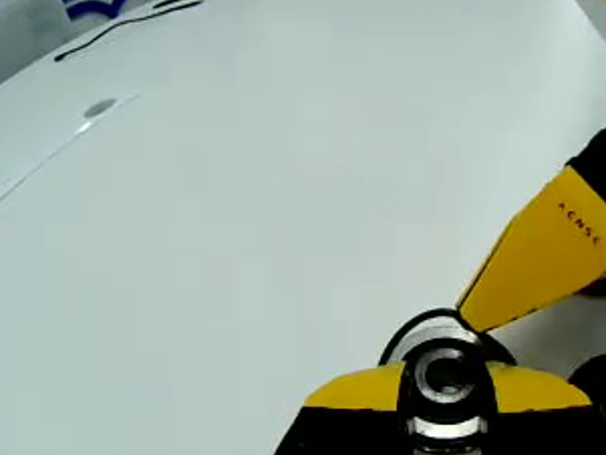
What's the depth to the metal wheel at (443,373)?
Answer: ~0.126 m.
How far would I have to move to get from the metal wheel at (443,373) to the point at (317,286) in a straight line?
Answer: ~0.074 m.
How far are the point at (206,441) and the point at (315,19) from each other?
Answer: ~0.501 m.
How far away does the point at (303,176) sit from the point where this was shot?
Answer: ~0.249 m.
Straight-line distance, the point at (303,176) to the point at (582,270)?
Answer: ~0.182 m.
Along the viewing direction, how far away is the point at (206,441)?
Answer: ~0.143 m.
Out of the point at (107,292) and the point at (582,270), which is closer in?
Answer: The point at (582,270).
